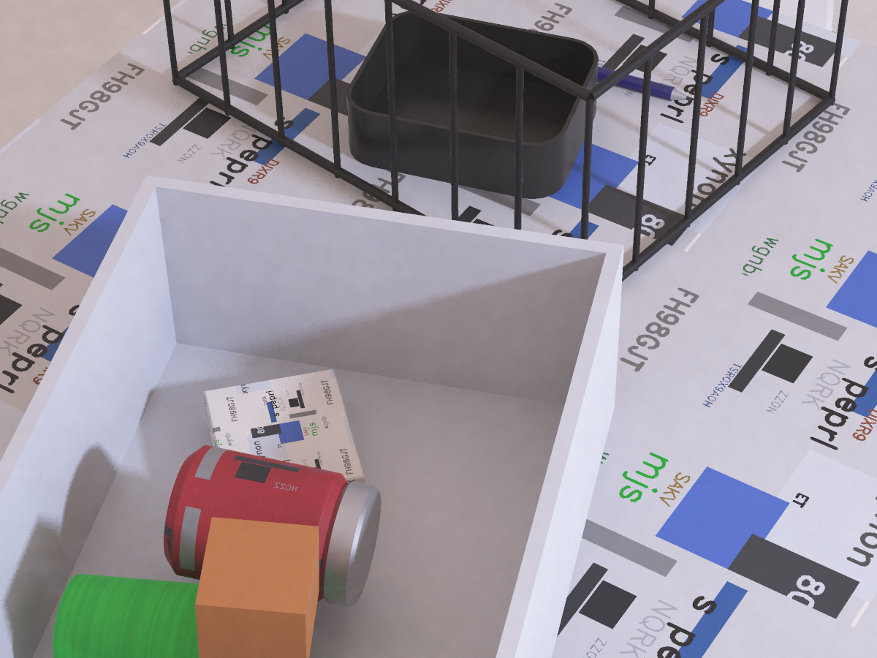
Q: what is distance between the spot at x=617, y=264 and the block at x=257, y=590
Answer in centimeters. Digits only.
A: 27
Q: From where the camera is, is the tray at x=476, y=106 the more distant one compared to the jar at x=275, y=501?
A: Yes
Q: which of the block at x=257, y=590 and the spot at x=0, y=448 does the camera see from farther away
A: spot at x=0, y=448
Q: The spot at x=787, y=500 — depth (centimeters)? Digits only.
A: 119
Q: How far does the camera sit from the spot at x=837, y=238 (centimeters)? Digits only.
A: 134
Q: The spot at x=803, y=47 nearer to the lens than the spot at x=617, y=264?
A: No
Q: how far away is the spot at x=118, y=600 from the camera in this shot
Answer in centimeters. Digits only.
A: 106
